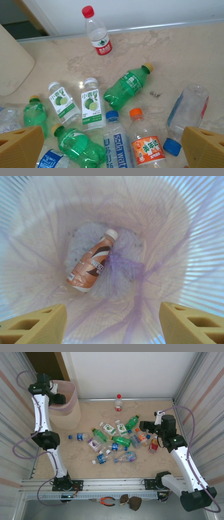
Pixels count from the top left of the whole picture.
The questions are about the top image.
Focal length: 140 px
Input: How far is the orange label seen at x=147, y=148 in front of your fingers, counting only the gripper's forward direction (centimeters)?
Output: Still 10.9 cm.
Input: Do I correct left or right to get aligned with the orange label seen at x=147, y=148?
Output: Right, I think.
